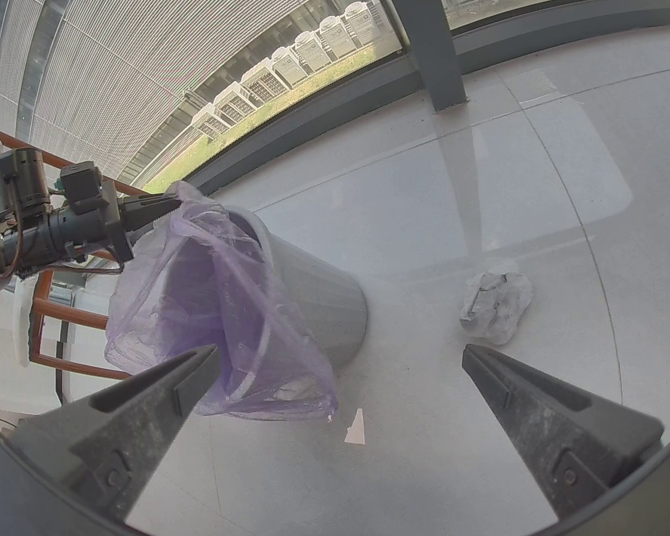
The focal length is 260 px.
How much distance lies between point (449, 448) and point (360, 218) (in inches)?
15.27

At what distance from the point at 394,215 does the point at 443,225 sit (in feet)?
0.28

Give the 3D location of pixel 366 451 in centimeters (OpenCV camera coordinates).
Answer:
(4.7, 29.2, 36.6)

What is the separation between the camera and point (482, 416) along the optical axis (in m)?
0.29

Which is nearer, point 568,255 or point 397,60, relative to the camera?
point 568,255

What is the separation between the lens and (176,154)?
0.68 metres

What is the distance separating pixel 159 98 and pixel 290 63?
1.144 feet

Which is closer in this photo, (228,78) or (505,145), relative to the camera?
(505,145)

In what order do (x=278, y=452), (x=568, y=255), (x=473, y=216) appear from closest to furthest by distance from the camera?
(x=568, y=255) → (x=473, y=216) → (x=278, y=452)

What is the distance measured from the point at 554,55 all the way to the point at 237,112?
2.365 ft

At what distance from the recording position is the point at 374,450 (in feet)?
1.18

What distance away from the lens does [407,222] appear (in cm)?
40.1

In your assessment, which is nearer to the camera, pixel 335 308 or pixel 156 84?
pixel 335 308

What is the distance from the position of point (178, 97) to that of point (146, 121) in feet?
0.48

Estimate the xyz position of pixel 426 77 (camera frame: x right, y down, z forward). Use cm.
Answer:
(14.5, -29.4, 31.8)

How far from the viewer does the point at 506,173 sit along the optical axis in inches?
12.50

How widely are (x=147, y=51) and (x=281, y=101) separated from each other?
0.33m

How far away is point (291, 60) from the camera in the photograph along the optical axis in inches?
16.72

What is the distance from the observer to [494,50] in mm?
317

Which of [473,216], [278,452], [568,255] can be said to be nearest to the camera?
[568,255]

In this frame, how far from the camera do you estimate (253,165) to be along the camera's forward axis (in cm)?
62.3

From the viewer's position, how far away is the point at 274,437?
1.507 feet

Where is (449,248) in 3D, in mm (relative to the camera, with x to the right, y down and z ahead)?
(169, -25, 359)
